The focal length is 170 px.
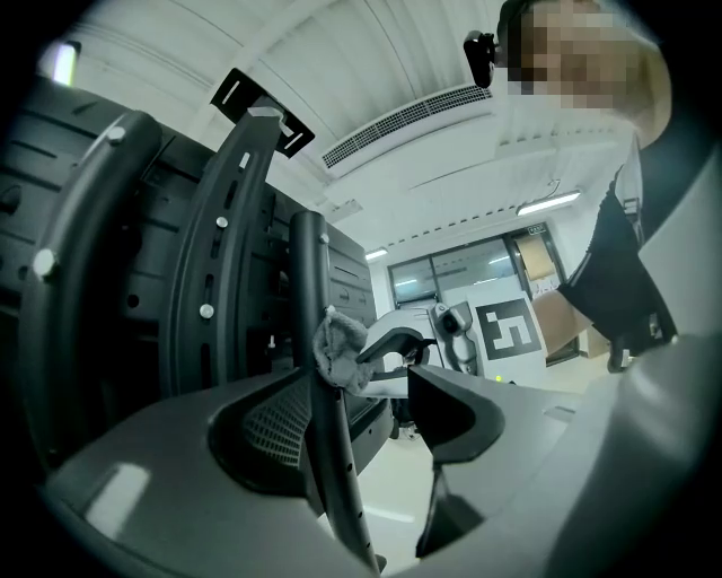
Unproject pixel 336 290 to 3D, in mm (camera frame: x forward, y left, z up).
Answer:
(299, 42, -9)

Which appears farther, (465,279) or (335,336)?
(465,279)

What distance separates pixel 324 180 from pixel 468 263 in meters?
3.191

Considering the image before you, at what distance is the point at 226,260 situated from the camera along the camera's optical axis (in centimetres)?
14.1

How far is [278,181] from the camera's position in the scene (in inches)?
61.65

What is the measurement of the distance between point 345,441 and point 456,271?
383.5 cm

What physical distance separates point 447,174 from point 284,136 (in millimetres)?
1689

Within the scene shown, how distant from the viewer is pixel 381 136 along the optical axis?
1.009 meters

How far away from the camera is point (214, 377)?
106mm

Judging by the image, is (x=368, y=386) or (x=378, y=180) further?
(x=378, y=180)

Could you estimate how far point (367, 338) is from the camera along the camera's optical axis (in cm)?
17.0

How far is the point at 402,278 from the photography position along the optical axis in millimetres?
3878

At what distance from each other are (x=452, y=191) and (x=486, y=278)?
197.8 cm

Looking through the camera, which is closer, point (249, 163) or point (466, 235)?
point (249, 163)

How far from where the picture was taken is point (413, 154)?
1176mm

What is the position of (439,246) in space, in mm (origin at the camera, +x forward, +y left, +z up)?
(3372, -1672, 829)

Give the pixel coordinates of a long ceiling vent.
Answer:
(406,119)

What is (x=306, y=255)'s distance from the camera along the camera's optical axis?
19.4 centimetres
